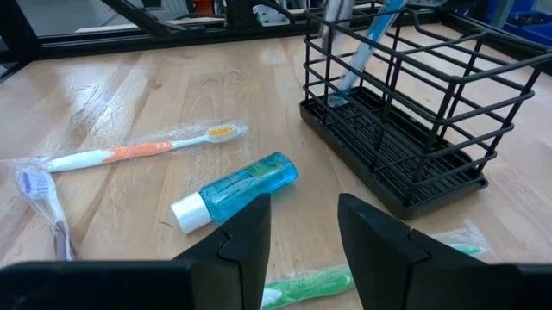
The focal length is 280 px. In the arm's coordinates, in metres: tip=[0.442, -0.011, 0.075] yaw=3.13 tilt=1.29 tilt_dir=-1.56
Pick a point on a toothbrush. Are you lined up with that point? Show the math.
Toothbrush: at (90, 158)
Where the gripper would land, going straight down: (305, 291)
Error right in the picture ≈ -0.178 m
Error up in the picture ≈ 0.115 m
Picture right, in the arm's axes = (cos(yaw), sin(yaw)) = (cos(3.13), sin(3.13)) = (-1.000, 0.012)
Picture up, in the arm's axes = (-sin(yaw), cos(yaw)) = (-0.012, -1.000)
Move = error right × picture right + error up × picture up = -0.178 × (-1.000, 0.012) + 0.115 × (-0.012, -1.000) = (0.177, -0.117) m
New position = tip + move = (0.442, -0.011) + (0.177, -0.117) = (0.619, -0.128) m
Length of the move = √(0.177² + (-0.117)²) = 0.212 m
Lined up (within 0.02 m)? 0.212 ≥ 0.02, so no
